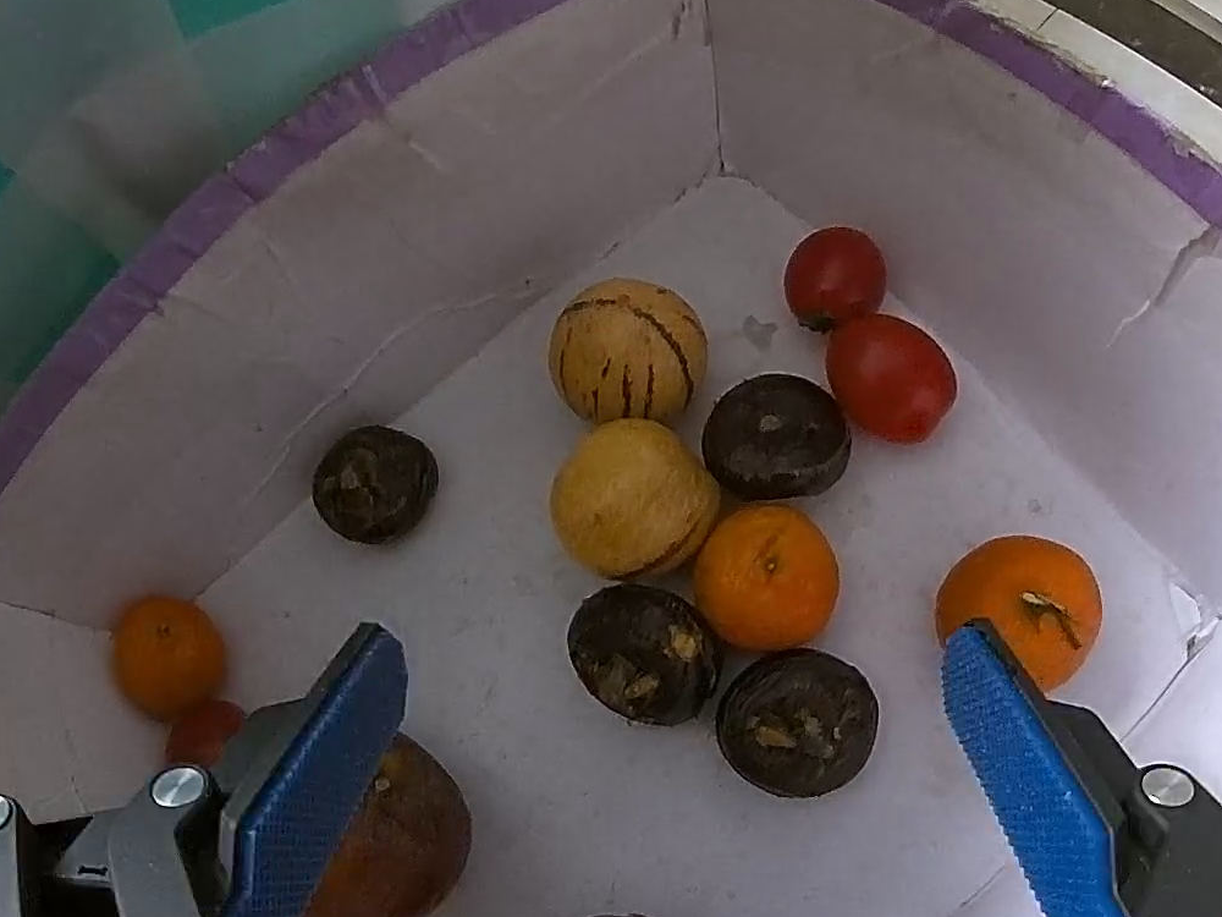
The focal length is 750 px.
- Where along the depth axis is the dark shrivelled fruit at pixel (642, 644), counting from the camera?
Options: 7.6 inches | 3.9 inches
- 7.6 inches
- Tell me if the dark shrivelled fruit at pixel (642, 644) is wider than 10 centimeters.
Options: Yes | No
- No
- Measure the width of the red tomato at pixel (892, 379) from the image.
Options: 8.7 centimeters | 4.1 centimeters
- 4.1 centimeters
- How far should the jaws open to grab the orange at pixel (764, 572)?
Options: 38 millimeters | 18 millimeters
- 38 millimeters
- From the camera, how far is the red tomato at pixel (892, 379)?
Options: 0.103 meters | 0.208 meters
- 0.208 meters
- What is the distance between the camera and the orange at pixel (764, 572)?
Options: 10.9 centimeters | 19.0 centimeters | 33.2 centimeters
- 19.0 centimeters
